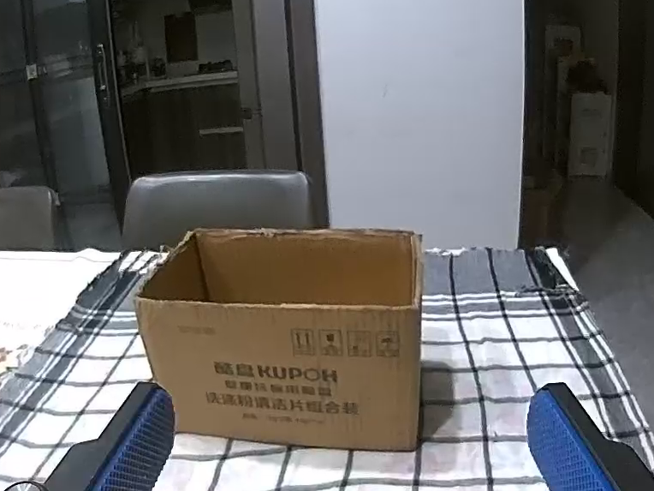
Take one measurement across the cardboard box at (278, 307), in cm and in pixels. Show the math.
Actual size: about 20.5 cm
Edge pixels: (275, 442), (280, 231)
Size in pixels = sqrt((280 - 275)^2 + (442 - 231)^2) = 211 px
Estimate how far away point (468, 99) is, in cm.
146.6
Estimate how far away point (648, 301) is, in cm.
196.7
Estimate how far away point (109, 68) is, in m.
1.615
